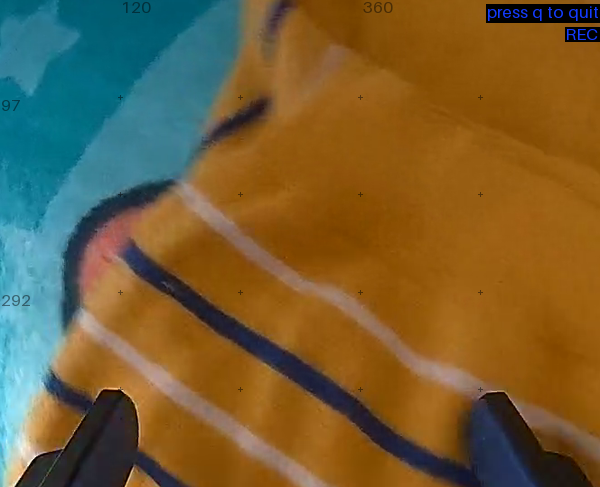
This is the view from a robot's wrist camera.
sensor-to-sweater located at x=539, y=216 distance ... 13.3 centimetres
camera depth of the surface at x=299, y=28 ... 15.6 centimetres
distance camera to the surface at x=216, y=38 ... 20.4 centimetres
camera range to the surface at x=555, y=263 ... 12.9 centimetres
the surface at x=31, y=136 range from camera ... 21.0 centimetres
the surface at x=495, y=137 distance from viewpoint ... 14.1 centimetres
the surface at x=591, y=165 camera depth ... 15.2 centimetres
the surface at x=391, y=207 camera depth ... 13.9 centimetres
